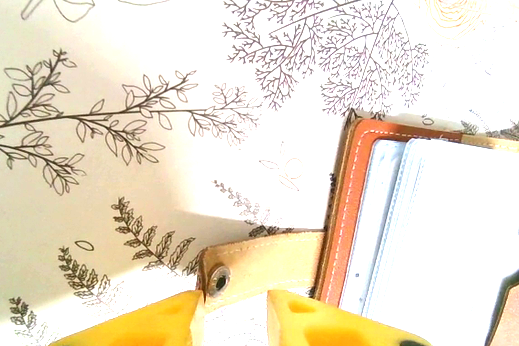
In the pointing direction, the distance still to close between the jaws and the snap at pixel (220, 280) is 2 cm.
